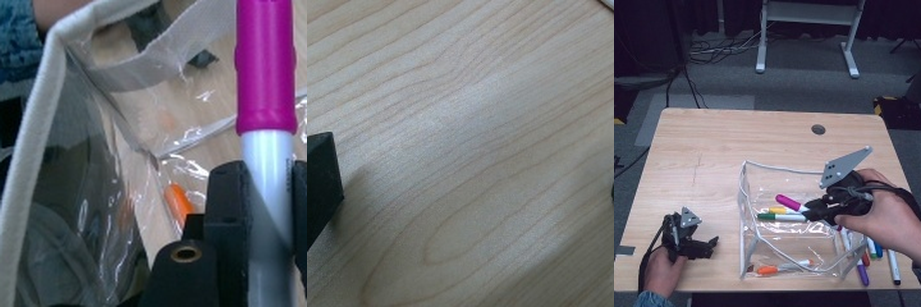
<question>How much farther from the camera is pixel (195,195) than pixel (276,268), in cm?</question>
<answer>~23.9 cm.</answer>
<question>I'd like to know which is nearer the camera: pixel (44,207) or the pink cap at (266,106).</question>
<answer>The pink cap at (266,106).</answer>
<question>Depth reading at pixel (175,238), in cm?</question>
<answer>~31.9 cm.</answer>
